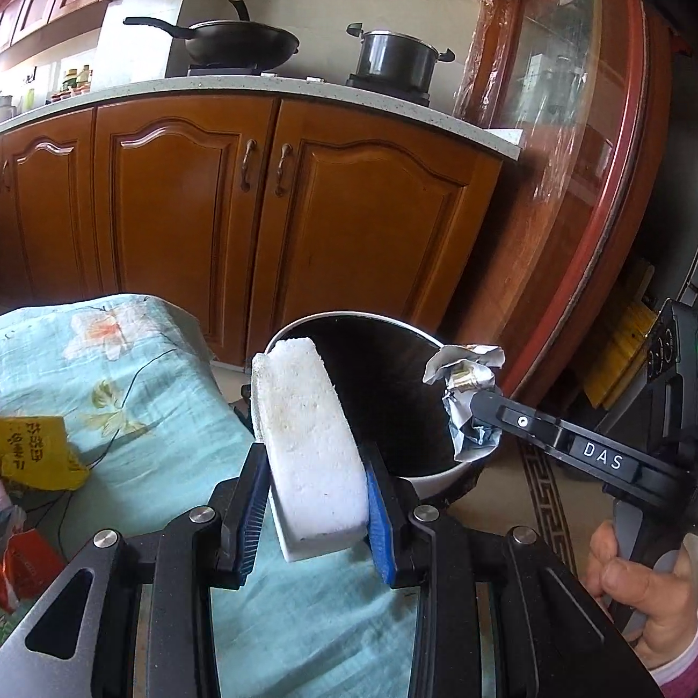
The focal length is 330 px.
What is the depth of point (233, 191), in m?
0.61
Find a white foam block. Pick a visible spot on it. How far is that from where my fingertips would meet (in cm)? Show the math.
Where the fingertips would meet: at (313, 454), depth ≈ 13.1 cm
White foam block: at (319, 495), depth ≈ 10.4 cm
Ahead = object depth - fingertip depth = 10.4 - 13.1 = -2.7 cm
Right of the fingertips ≈ 0.2 cm
Down from the fingertips ≈ 0.7 cm
Total distance = √(ahead² + right² + down²) = √((-2.7)² + 0.2² + 0.7²) = 2.8 cm
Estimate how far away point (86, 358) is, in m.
0.26
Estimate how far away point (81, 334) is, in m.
0.28
